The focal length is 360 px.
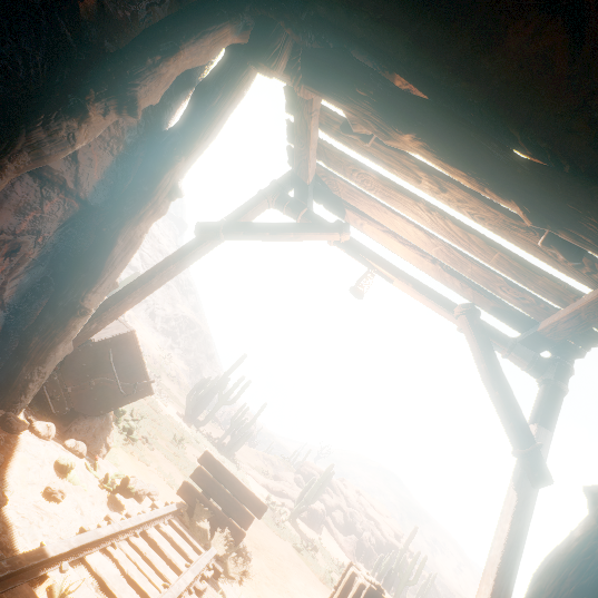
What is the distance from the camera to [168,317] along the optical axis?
175ft

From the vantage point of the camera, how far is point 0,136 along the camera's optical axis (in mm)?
2277

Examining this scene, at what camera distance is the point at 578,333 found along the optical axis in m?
3.79

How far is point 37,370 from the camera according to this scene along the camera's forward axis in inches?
145

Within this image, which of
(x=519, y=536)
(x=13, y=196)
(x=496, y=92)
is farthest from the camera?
(x=519, y=536)

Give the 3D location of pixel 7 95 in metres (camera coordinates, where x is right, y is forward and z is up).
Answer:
(-1.94, 2.46, 1.36)

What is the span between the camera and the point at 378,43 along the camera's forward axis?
2788 millimetres

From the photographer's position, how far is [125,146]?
3.27m

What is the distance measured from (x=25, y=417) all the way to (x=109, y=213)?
7.96 ft

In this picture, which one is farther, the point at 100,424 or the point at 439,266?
the point at 100,424

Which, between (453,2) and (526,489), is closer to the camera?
(453,2)

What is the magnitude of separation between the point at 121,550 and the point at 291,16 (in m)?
4.71

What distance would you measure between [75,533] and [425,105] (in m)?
4.35

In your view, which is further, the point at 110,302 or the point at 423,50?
the point at 110,302

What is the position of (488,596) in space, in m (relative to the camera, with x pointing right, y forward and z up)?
(1.81, 3.34, -2.82)

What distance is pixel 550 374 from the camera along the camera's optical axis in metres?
4.30

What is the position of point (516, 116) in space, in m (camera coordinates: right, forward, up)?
(1.63, 2.57, 1.37)

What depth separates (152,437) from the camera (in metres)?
11.2

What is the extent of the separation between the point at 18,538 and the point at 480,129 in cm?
430

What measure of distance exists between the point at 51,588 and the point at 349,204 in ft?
15.6

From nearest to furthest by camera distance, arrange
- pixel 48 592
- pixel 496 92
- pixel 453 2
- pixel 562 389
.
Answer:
pixel 48 592
pixel 453 2
pixel 496 92
pixel 562 389

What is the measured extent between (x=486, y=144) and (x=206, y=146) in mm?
2573

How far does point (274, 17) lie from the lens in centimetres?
291
